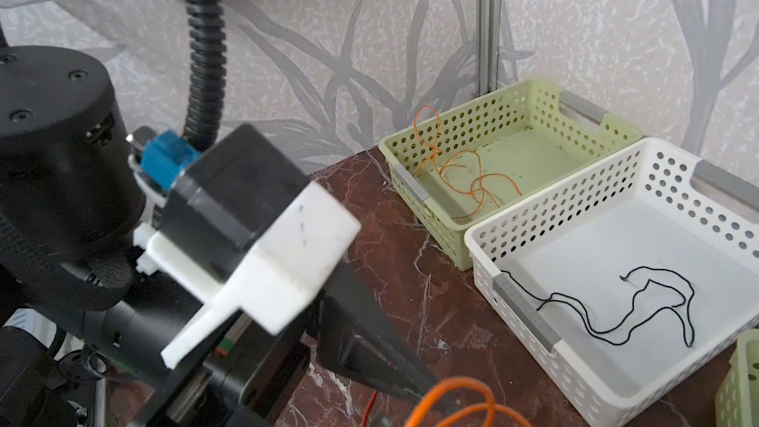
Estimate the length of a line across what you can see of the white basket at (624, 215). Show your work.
Actual size ≈ 22.9 cm
Opposite edges: (588, 167), (725, 347)
Apparent size = √((725 - 588)² + (347 - 167)²) = 226 px
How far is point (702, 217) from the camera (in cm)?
49.7
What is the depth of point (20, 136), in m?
0.130
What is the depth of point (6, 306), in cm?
19.5
